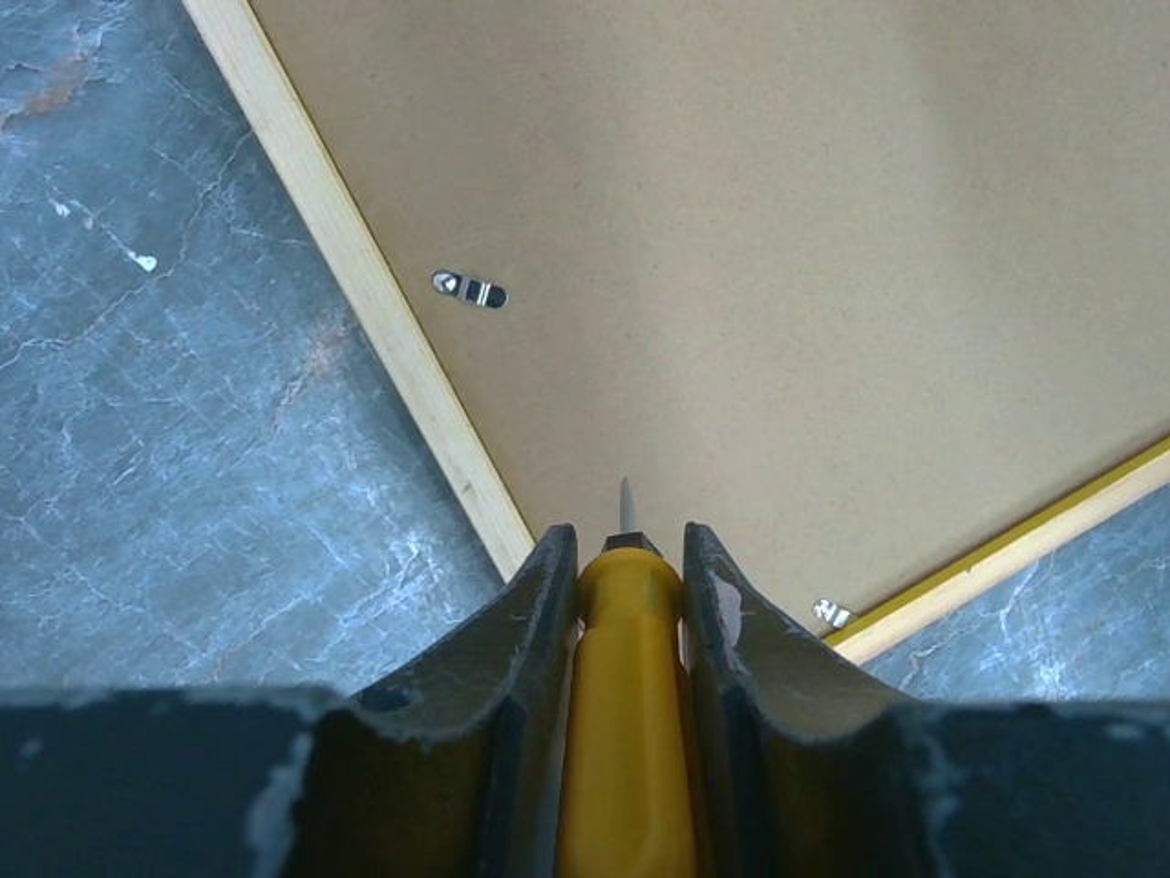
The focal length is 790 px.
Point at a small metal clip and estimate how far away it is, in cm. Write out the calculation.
Location: (476, 291)
Opposite edges: (432, 277), (505, 301)
Span in the image = sqrt((505 - 432)^2 + (301 - 277)^2) = 77 px
True span ≈ 2.4 cm
Depth = focal length * true span / span in the image = 790 * 2.4 / 77 = 24.6 cm
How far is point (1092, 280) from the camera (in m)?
0.321
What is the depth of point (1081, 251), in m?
0.316
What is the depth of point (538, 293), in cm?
26.4
